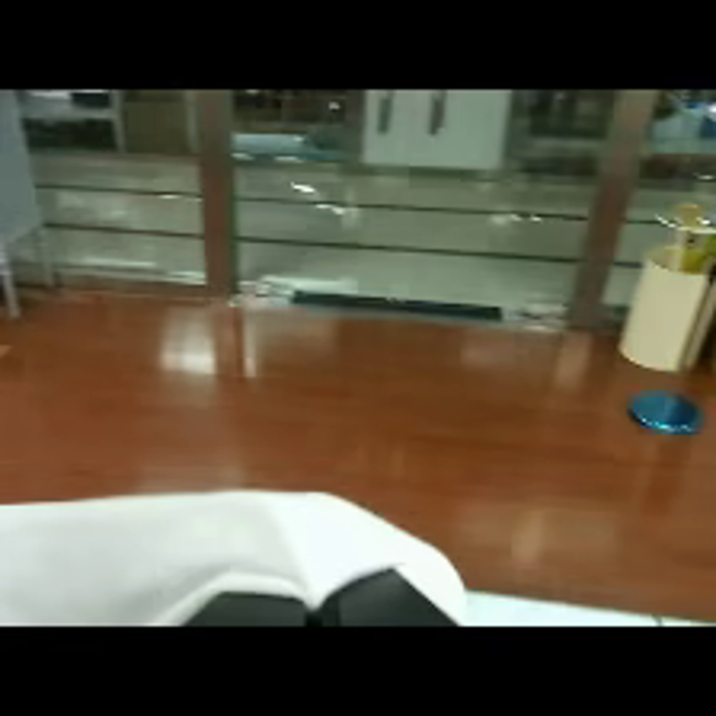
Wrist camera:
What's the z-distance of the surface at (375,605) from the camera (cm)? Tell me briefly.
About 13.9 centimeters.
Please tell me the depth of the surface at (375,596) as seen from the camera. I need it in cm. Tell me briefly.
Maybe 14.3 centimeters.
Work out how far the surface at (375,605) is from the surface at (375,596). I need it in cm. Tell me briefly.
Around 0.5 centimeters.
